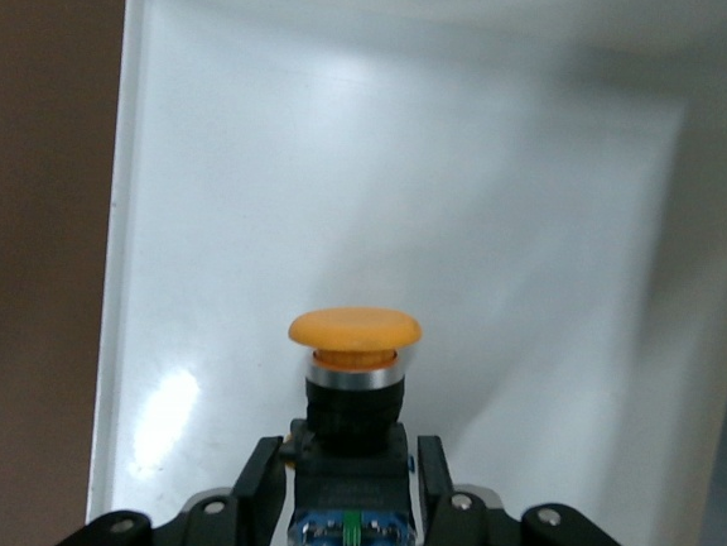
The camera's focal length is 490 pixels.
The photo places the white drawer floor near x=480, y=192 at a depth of 19.1 cm.
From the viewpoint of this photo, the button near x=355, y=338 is 14.3 cm away.
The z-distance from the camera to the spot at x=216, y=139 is 19.3 cm.
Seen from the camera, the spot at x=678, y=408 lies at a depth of 20.0 cm.
